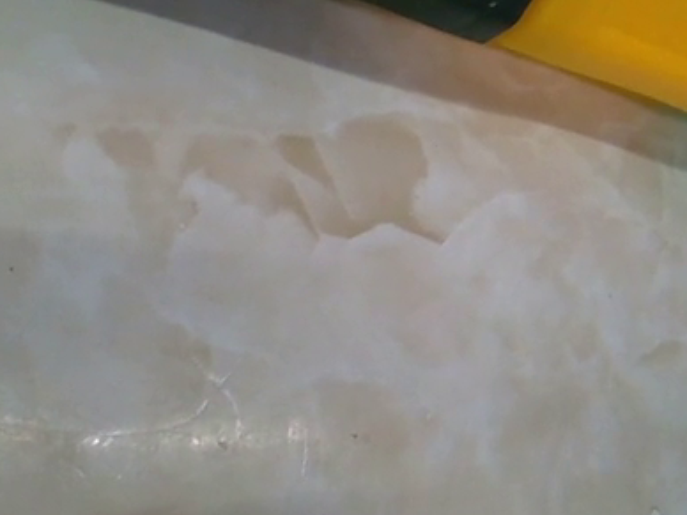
Operator: The spot at (549, 61) — depth?
Robot: That's 0.151 meters.
Operator: Is the spot at (291, 53) in front of the spot at (124, 429), as seen from the camera? Answer yes or no.
Robot: no
Operator: Tell me the distance from the camera to the spot at (85, 130).
Robot: 0.114 meters from the camera.
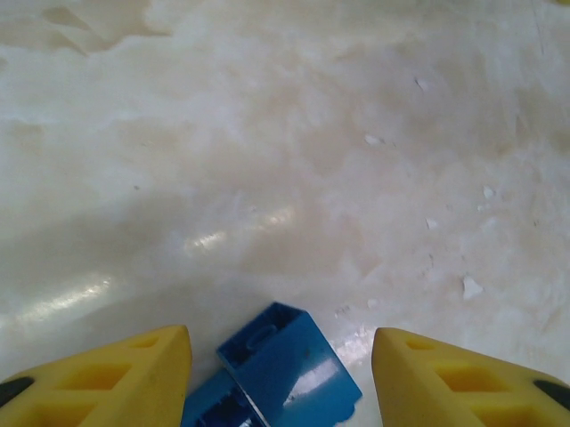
Operator: The spot at (501, 369) — depth?
Robot: That's 0.068 meters.
Operator: Is the spot at (126, 307) in front of the spot at (425, 212), as seen from the camera? Answer yes or no.
Robot: yes
Operator: Tell me the distance from the camera to the spot at (321, 334).
Robot: 0.122 meters from the camera.
